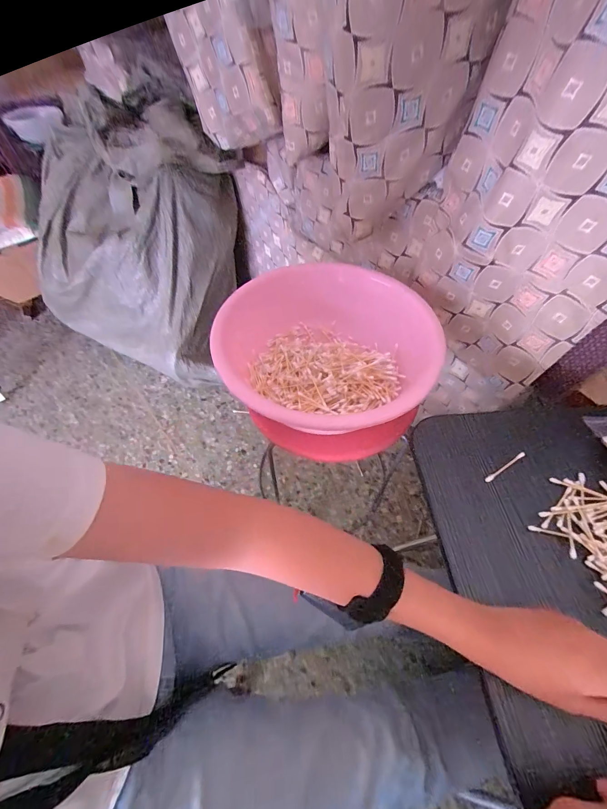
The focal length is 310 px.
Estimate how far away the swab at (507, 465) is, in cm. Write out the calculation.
Edge pixels: (485, 482), (525, 453)
Physical size ≈ 6.2 cm
Size in the image = √((525 - 485)² + (482 - 453)²) = 49 px
Depth = focal length × physical size / size in the image = 310 × 6.2 / 49 = 39.2 cm
